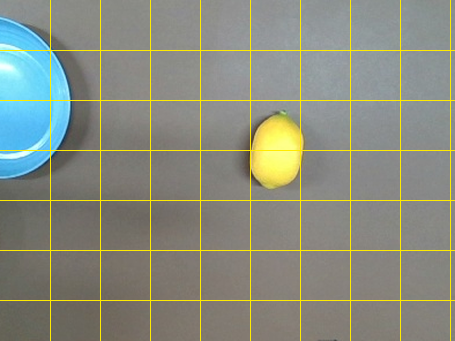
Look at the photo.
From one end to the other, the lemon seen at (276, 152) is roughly 0.091 meters.
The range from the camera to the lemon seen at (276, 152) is 0.507 meters.
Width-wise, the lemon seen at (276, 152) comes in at 0.060 meters.
